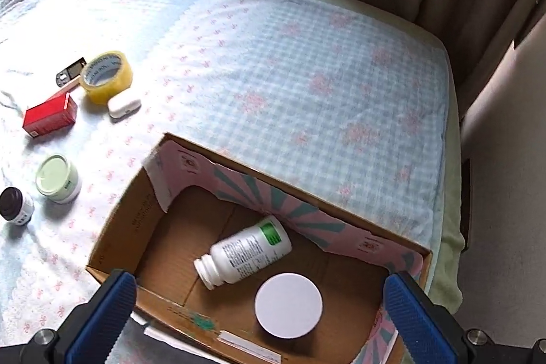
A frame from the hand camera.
Let me know whether the white pill bottle exceeds 9.7cm in width.
Answer: no
Depth estimate for the white case, please.
Answer: 43.2cm
How far from the camera would you say the open cardboard box near (x=113, y=241) is?
Answer: 28.4cm
Tell me how far it is between the white case near (x=124, y=106) and the small phone near (x=70, y=72).
Answer: 18.5cm
What's the overall length of the white pill bottle?
Answer: 10.8cm
Depth estimate for the white pill bottle, please.
Answer: 31.3cm
Which is closer to the camera if you compare the white-lidded green jar near (x=289, y=306) and the small dark-capped jar near (x=15, y=205)?
Answer: the white-lidded green jar
